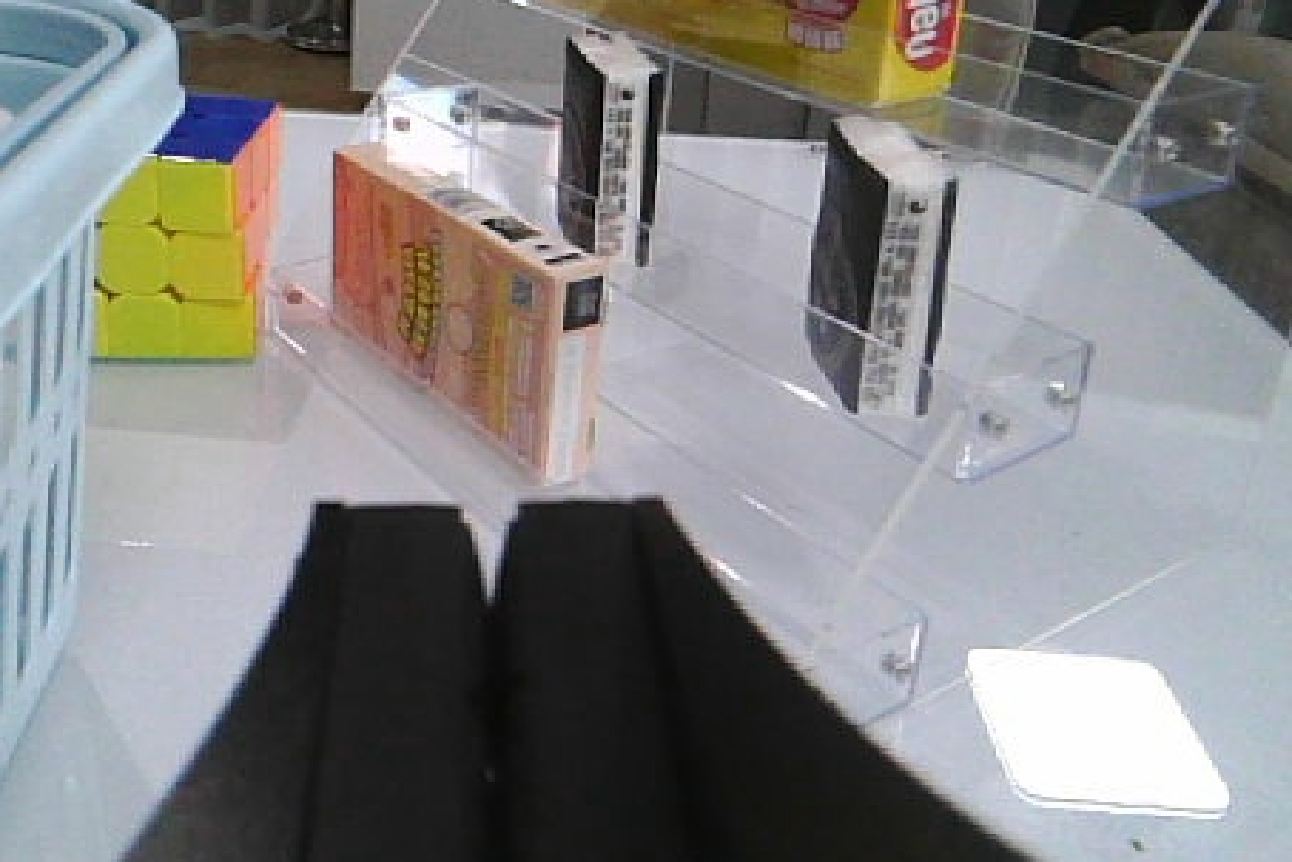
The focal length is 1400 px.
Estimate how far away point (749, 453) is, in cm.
54.1
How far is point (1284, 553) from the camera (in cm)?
49.6
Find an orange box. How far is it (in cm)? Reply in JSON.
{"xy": [456, 300], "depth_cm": 52.1}
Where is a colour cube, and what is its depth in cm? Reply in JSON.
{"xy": [189, 234], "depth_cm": 56.0}
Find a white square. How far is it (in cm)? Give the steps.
Pixel: (1094, 732)
Endpoints: (984, 724), (1202, 742)
Size in the image = sqrt((1202 - 984)^2 + (742 - 724)^2) = 219 px
Physical size: about 6.1 cm
Distance from the camera = focal length * physical size / size in the image = 1400 * 6.1 / 219 = 39.0 cm
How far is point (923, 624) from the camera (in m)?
0.438
